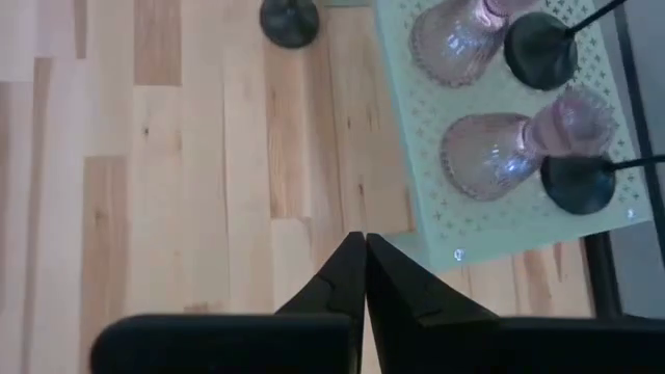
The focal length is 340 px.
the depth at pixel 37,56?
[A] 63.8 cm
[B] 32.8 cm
[B] 32.8 cm
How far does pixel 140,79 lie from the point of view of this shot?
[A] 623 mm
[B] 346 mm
[B] 346 mm
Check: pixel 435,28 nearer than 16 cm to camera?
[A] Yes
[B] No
[B] No
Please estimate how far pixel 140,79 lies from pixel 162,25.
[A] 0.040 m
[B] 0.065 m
[B] 0.065 m
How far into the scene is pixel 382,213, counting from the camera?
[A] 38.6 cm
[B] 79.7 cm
[A] 38.6 cm
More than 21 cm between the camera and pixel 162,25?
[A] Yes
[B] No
[A] Yes
